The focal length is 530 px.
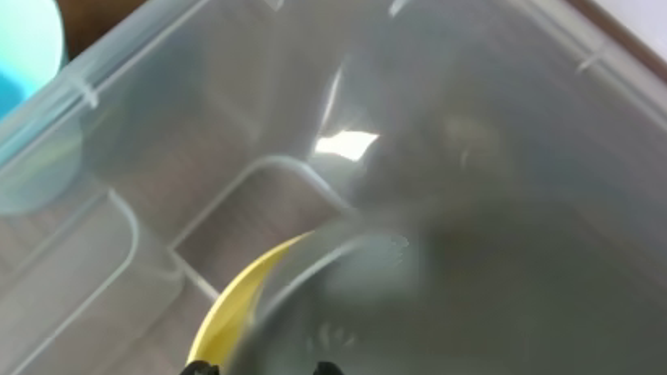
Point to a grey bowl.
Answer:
(523, 346)

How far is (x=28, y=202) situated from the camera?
94 mm

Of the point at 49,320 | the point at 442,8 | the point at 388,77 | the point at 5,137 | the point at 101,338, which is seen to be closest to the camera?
the point at 5,137

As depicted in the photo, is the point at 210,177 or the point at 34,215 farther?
the point at 210,177

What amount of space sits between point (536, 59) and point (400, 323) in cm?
13.0

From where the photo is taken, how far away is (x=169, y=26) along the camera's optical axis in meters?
0.100

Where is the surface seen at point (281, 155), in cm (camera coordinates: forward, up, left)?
(23.9, 1.5, 2.4)

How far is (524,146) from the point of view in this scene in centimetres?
16.1

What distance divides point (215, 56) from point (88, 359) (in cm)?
13.9

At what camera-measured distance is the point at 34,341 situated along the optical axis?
0.354 feet

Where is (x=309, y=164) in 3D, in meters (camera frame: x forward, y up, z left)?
(0.240, 0.010, 0.012)

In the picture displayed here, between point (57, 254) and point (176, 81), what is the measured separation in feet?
0.156

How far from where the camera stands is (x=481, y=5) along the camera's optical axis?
127 mm

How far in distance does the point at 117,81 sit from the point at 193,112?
42mm

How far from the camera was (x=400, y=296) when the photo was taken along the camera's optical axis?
22.6 cm

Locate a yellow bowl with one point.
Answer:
[231,304]

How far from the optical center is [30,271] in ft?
0.354

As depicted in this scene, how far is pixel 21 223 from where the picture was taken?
0.317 ft

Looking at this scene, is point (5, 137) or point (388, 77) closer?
point (5, 137)
